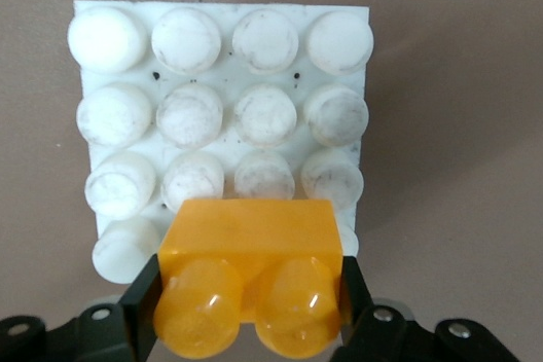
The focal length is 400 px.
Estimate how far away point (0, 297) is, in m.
0.20
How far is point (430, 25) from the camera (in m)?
0.19
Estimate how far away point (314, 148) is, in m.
0.19
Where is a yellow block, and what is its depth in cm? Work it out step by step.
Pixel: (258, 261)
Endpoints: (163, 278), (338, 278)
Size in the image = 338 - 163 = 175 px
Actual size ≈ 5.9 cm
Depth = focal length * actual size / size in the image = 400 * 5.9 / 175 = 13.5 cm
